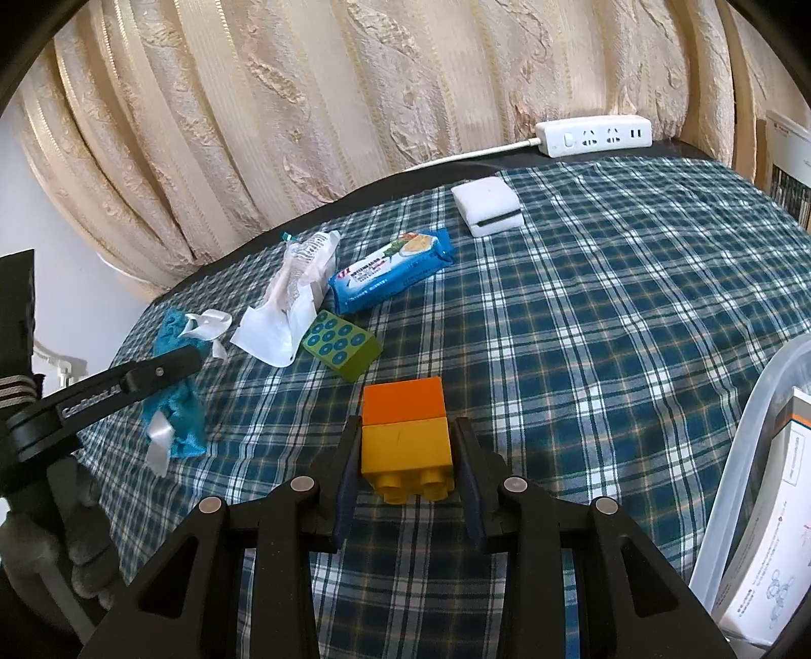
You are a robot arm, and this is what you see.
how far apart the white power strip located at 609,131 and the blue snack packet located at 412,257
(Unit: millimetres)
about 354 mm

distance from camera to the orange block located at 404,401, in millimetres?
about 112 mm

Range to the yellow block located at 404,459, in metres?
about 0.098 m

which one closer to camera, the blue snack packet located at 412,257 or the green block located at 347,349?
the green block

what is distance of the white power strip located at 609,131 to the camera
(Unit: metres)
about 0.276 m

